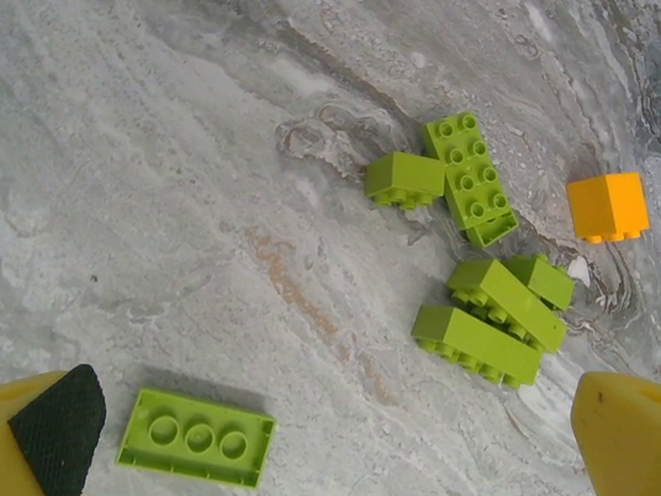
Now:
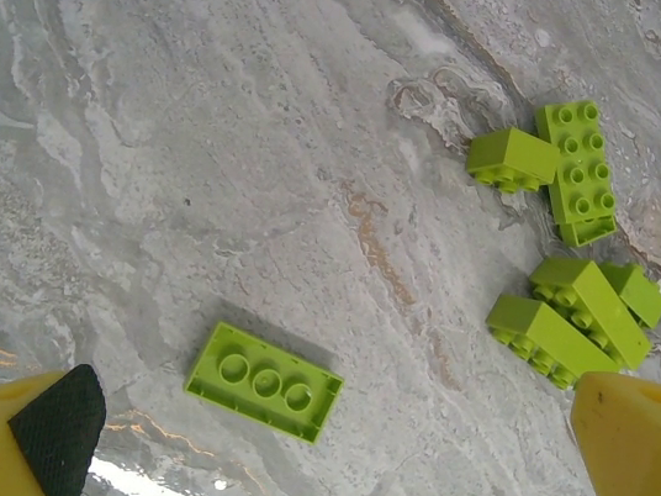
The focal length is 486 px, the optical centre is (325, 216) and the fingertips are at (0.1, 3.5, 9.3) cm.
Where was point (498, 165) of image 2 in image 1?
[389, 188]
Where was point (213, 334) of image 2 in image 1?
[137, 402]
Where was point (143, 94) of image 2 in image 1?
[33, 184]
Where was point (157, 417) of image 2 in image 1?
[96, 495]
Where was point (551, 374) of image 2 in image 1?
[479, 372]
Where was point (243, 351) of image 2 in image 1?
[171, 411]
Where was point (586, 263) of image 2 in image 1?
[490, 262]
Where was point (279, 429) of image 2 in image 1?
[221, 481]
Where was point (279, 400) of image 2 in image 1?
[215, 452]
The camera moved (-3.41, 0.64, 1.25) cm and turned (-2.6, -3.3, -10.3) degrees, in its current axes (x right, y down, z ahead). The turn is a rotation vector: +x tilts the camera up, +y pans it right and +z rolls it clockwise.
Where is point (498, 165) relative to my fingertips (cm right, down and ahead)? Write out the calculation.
In image 1: (389, 188)
Lens distortion: small
Corrected for the turn = (389, 188) rotated by (2.6, 3.3, 10.3) degrees = (424, 180)
Shift in x = 424 - 498 = -74 px
Pixels from centre = 424 - 325 = 99 px
Depth = (focal length * move right - pixels from centre * move ahead) / shift = (486 * (-3.41) - 99 * 1.25) / (-74) = (-1657.26 - 123.75) / (-74) = -1781.01 / (-74) = 24.1 cm
Right of the camera = (x - centre x) * depth / focal length = (498 - 325) * 24.1 / 486 = 8.6 cm
Down from the camera = (y - centre y) * depth / focal length = (165 - 216) * 24.1 / 486 = -2.5 cm
Offset = (right, down, depth) - fingertips = (8.6, -2.5, 24.1) - (0.1, 3.5, 9.3) = (8.5, -6.0, 14.8) cm
Between the fingers? no
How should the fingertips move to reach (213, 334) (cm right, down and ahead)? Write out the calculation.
In image 1: (137, 402)
Lens distortion: small
Corrected for the turn = (137, 402) rotated by (2.6, 3.3, 10.3) degrees = (144, 341)
Shift in x = 144 - 213 = -69 px
Pixels from centre = 144 - 325 = -181 px
Depth = (focal length * move right - pixels from centre * move ahead) / shift = (486 * (-3.41) - (-181) * 1.25) / (-69) = (-1657.26 - (-226.25)) / (-69) = -1431.01 / (-69) = 20.7 cm
Right of the camera = (x - centre x) * depth / focal length = (213 - 325) * 20.7 / 486 = -4.8 cm
Down from the camera = (y - centre y) * depth / focal length = (334 - 216) * 20.7 / 486 = 5.0 cm
Offset = (right, down, depth) - fingertips = (-4.8, 5.0, 20.7) - (0.1, 3.5, 9.3) = (-4.9, 1.5, 11.4) cm
Between the fingers? no
